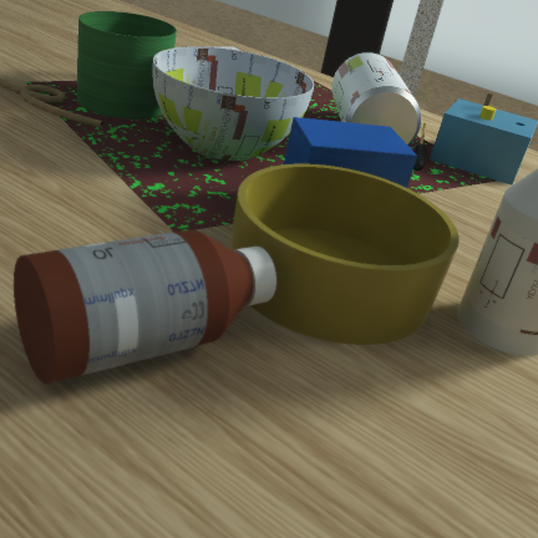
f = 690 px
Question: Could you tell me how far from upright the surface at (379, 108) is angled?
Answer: 0°

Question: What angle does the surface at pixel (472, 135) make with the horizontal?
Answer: 90°

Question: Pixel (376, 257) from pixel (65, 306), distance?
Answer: 0.24 m

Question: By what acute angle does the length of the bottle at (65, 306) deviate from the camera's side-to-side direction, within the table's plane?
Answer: 34°

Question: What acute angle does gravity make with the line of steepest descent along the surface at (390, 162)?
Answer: 0°

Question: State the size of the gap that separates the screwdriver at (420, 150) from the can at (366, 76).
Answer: 0.01 m

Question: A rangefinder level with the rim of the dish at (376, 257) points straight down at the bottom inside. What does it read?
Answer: 0.05 m

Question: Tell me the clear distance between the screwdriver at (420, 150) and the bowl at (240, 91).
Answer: 0.11 m

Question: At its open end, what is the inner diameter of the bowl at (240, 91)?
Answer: 0.13 m

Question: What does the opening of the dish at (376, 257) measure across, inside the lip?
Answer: 0.12 m

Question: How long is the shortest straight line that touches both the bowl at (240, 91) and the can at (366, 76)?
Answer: 0.04 m

